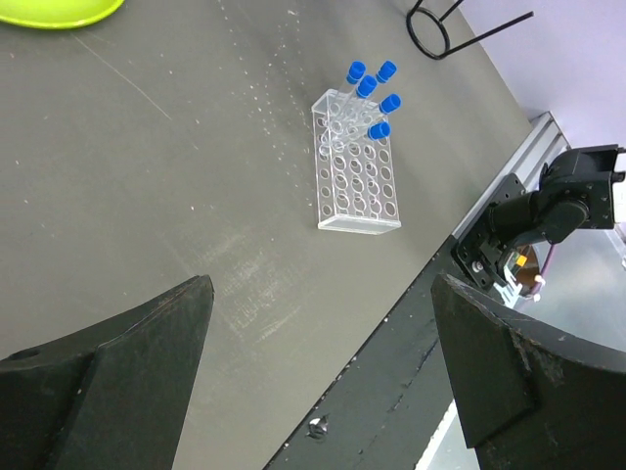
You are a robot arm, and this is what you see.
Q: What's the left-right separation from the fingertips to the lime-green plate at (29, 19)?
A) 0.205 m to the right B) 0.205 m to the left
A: B)
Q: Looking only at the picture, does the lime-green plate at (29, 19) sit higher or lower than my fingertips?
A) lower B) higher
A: B)
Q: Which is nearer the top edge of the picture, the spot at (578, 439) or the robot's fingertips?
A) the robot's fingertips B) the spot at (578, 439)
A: A)
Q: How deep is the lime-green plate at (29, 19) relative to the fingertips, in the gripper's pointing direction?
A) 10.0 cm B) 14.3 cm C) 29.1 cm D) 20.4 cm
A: D)
